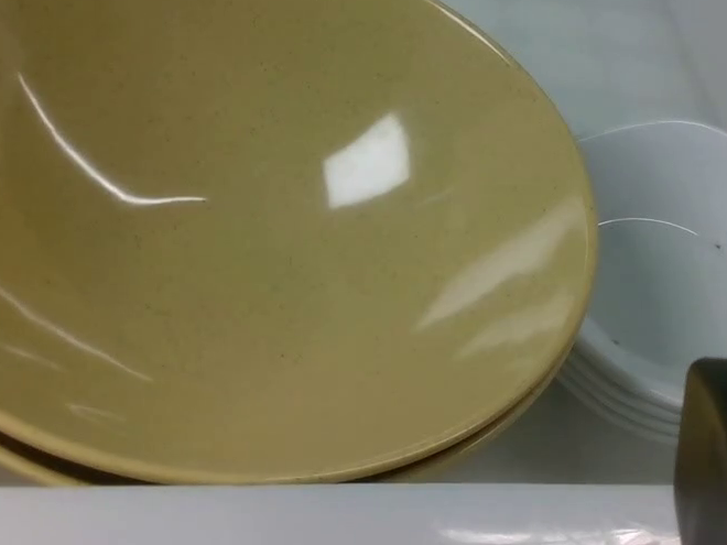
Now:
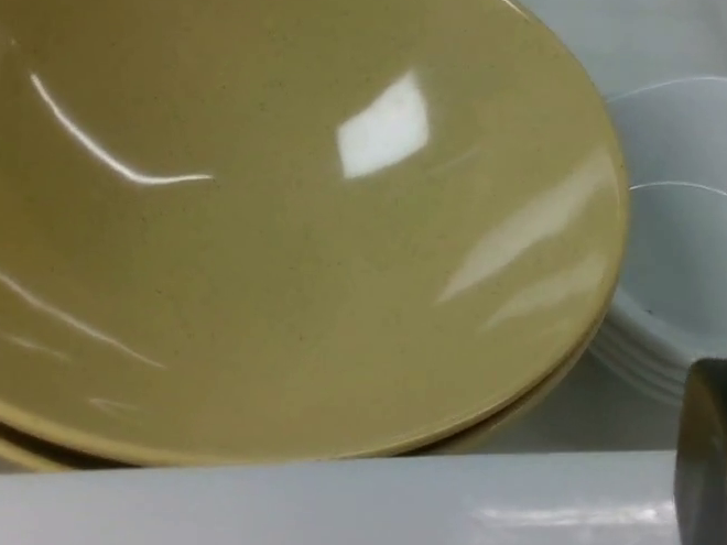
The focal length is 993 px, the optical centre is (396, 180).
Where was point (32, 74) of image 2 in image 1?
[33, 97]
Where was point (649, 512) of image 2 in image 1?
[599, 540]
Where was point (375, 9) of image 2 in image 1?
[364, 45]
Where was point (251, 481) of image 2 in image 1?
[240, 501]
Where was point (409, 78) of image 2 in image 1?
[393, 114]
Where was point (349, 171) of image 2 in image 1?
[334, 200]
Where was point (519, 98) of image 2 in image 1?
[498, 137]
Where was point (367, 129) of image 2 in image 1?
[353, 161]
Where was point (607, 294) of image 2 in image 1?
[574, 328]
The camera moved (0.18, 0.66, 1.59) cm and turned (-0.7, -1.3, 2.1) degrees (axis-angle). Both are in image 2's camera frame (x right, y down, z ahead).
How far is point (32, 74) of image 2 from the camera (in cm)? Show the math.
Match in image 1: (33, 97)
Lens distortion: small
Corrected for the turn = (33, 97) rotated by (0.7, 1.3, -2.1) degrees = (55, 98)
Shift in y = 98 - 74 = 24 px
Pixels from centre = 98 - 180 = -82 px
Depth = (focal length × move down - pixels from centre × move ahead) / shift = (993 × 0.66 - (-82) × 1.59) / 24 = (655.38 - (-130.38)) / 24 = 785.76 / 24 = 32.7 cm
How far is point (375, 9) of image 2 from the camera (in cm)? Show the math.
Match in image 1: (364, 45)
Lens distortion: small
Corrected for the turn = (364, 45) rotated by (0.7, 1.3, -2.1) degrees = (381, 34)
Shift in y = 34 - 9 = 25 px
Pixels from centre = 34 - 180 = -146 px
Depth = (focal length × move down - pixels from centre × move ahead) / shift = (993 × 0.66 - (-146) × 1.59) / 25 = (655.38 - (-232.14)) / 25 = 887.52 / 25 = 35.5 cm
